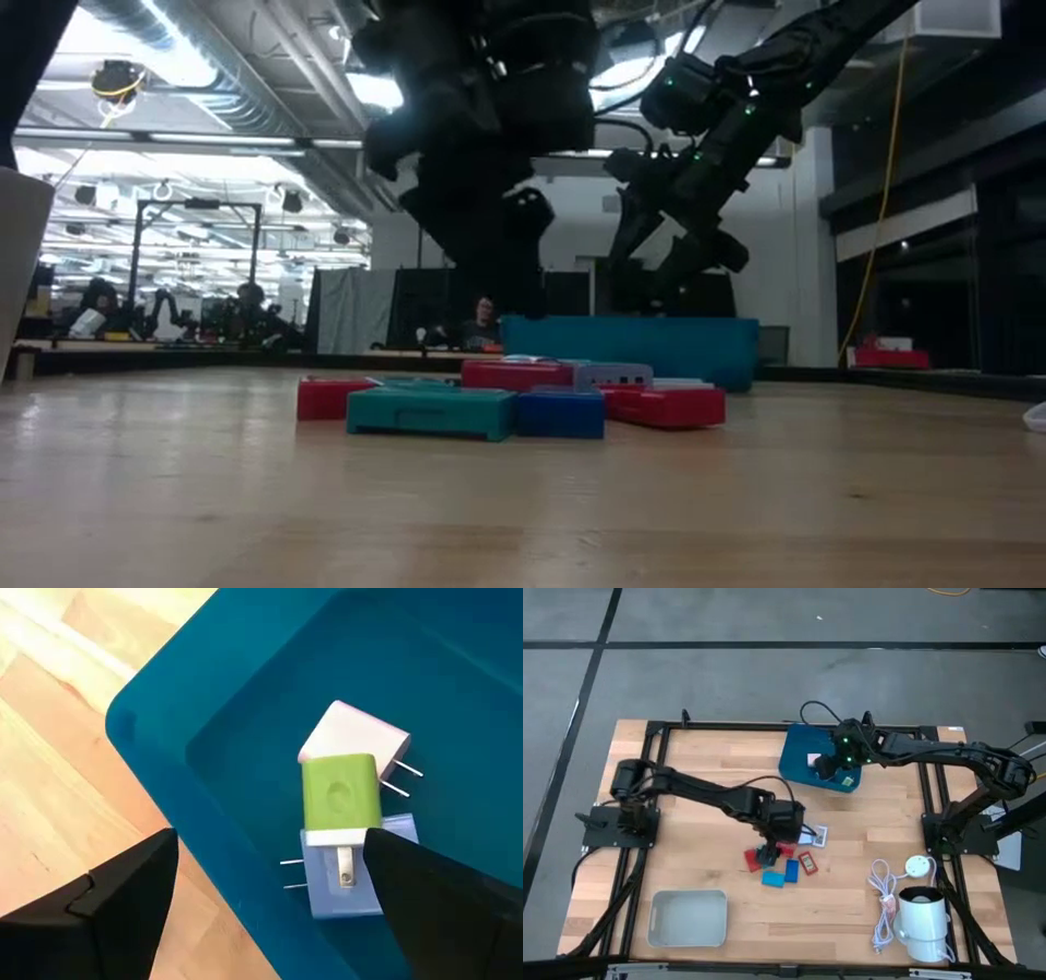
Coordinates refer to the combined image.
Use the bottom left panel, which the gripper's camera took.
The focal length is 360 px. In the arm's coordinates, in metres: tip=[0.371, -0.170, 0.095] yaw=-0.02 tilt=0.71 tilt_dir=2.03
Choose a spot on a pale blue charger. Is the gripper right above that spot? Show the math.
Pale blue charger: pixel (327, 899)
Going straight down, the gripper lands at: (321, 855)
Error right in the image: about 0.001 m
Error up in the image: about -0.021 m
Image right, in the arm's axes = (cos(yaw), sin(yaw)) = (cos(-0.02), sin(-0.02)) = (1.000, -0.020)
Image up, in the arm's axes = (-sin(yaw), cos(yaw)) = (0.020, 1.000)
Move = error right * image right + error up * image up = 0.001 * (1.000, -0.020) + (-0.021) * (0.020, 1.000) = (0.001, -0.021) m
Target = tip + move = (0.371, -0.170) + (0.001, -0.021) = (0.372, -0.191) m
Length of the move = sqrt(0.001^2 + (-0.021)^2) = 0.021 m
Lined up (within 0.02 m)? 0.021 >= 0.02, so no
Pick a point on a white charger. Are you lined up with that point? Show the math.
White charger: pixel (355, 736)
Going straight down, the gripper lands at: (321, 855)
Error right in the image: about 0.021 m
Error up in the image: about 0.060 m
Image right, in the arm's axes = (cos(yaw), sin(yaw)) = (cos(-0.02), sin(-0.02)) = (1.000, -0.020)
Image up, in the arm's axes = (-sin(yaw), cos(yaw)) = (0.020, 1.000)
Move = error right * image right + error up * image up = 0.021 * (1.000, -0.020) + 0.060 * (0.020, 1.000) = (0.022, 0.060) m
Target = tip + move = (0.371, -0.170) + (0.022, 0.060) = (0.393, -0.110) m
Length of the move = sqrt(0.022^2 + 0.060^2) = 0.064 m
Lined up (within 0.02 m)? 0.064 >= 0.02, so no
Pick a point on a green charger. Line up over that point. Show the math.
Green charger: pixel (340, 794)
Going straight down, the gripper lands at: (321, 855)
Error right in the image: about 0.014 m
Error up in the image: about 0.026 m
Image right, in the arm's axes = (cos(yaw), sin(yaw)) = (cos(-0.02), sin(-0.02)) = (1.000, -0.020)
Image up, in the arm's axes = (-sin(yaw), cos(yaw)) = (0.020, 1.000)
Move = error right * image right + error up * image up = 0.014 * (1.000, -0.020) + 0.026 * (0.020, 1.000) = (0.015, 0.026) m
Target = tip + move = (0.371, -0.170) + (0.015, 0.026) = (0.386, -0.144) m
Length of the move = sqrt(0.015^2 + 0.026^2) = 0.030 m
Lined up to begin with (within 0.02 m)? 0.030 >= 0.02, so no
